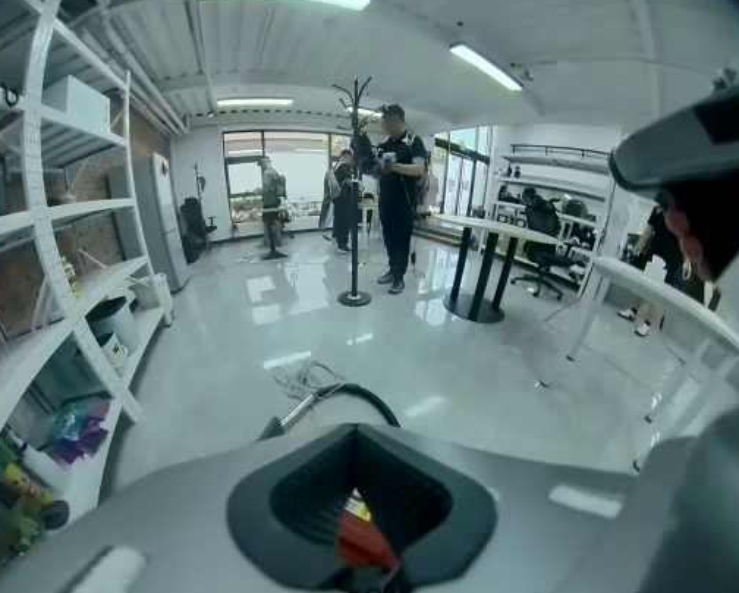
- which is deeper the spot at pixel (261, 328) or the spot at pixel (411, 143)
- The spot at pixel (411, 143).
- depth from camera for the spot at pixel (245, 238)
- 4.60m.
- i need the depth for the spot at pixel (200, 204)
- 3.42m.
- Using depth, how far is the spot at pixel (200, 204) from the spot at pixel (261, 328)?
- 3.72m.
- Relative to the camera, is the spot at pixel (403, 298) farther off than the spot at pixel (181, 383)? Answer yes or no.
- Yes.
